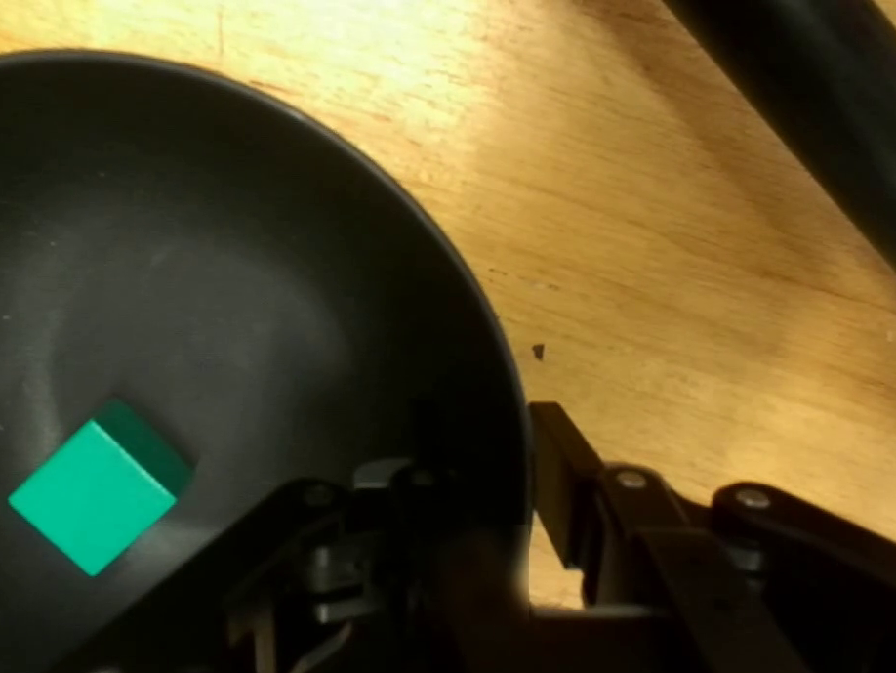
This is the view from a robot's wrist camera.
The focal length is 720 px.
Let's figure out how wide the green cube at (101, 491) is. Roughly 0.038 m
